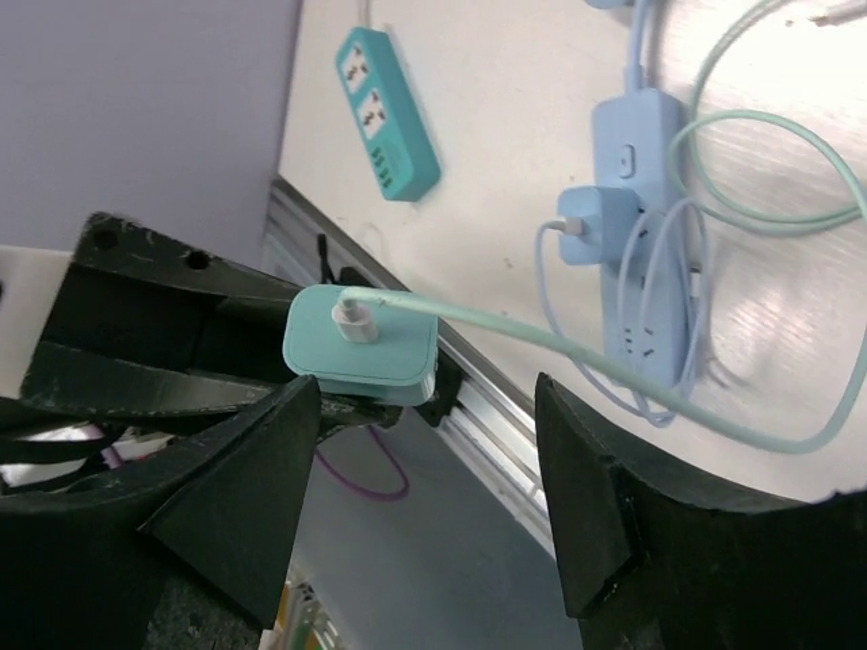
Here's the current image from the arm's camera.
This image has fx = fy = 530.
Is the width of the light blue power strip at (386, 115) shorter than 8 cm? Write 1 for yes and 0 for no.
1

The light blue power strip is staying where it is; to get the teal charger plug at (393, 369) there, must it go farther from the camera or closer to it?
farther

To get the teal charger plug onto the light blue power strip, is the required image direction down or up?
up

